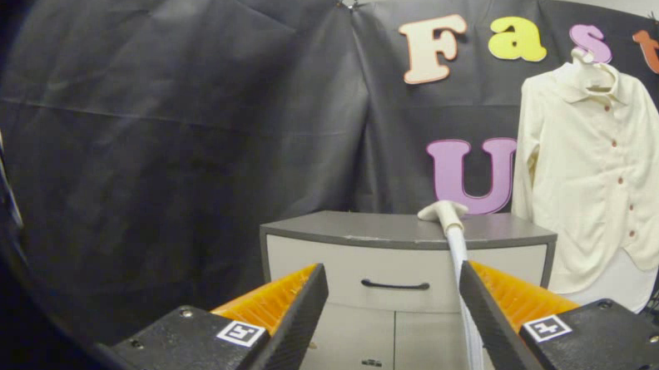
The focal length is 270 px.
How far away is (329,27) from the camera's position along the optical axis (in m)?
0.859

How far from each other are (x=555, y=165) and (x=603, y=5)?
2124 mm

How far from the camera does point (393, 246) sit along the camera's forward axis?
16.40 inches

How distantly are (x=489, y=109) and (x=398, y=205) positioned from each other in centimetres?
50.0

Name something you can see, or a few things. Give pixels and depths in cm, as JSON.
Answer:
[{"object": "grey cabinet", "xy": [393, 310], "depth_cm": 42.0}, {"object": "cream shirt", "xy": [596, 177], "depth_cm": 36.7}]

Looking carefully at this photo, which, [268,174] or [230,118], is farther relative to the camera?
[268,174]

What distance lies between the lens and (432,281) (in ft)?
1.291

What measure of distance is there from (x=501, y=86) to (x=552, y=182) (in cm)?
52.5

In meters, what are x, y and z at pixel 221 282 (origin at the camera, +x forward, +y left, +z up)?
(0.585, 0.272, -0.269)

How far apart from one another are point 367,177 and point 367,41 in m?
0.628

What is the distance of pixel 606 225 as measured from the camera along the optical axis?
343mm

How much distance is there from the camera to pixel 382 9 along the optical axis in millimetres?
924

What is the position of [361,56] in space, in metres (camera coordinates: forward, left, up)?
(0.943, -0.101, 0.569)

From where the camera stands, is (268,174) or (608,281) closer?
(608,281)

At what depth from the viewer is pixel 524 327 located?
0.212ft

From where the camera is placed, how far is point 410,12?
87.2 cm

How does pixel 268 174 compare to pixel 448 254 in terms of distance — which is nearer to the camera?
pixel 448 254

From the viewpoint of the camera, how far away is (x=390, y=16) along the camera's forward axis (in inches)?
35.67
